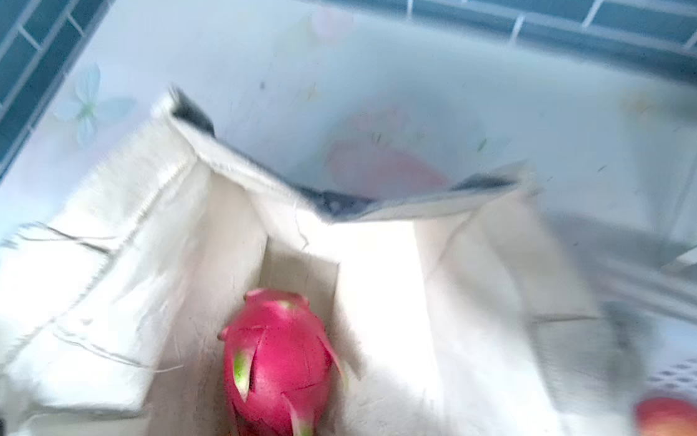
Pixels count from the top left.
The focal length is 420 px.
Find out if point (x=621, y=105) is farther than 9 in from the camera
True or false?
true
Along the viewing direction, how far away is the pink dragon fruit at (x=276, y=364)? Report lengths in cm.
about 29.0 cm
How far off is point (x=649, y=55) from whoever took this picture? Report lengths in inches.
about 18.8 in
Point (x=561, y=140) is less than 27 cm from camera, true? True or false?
false
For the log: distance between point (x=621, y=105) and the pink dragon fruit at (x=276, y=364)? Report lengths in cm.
about 41.4 cm
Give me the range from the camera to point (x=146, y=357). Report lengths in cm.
about 23.3 cm
